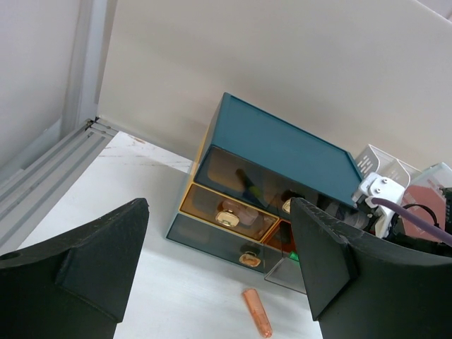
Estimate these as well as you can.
### Which direction, left or right, in the camera's frame, would you tell someone to slide the small copper-orange tube near [251, 298] so it sits level with the gripper side to side?
Options: right | left
left

### Which direction, left or right, in the camera's frame, would you tell someone to slide the gripper so it sits level with the small copper-orange tube near [251, 298] side to side?
Options: right | left
right

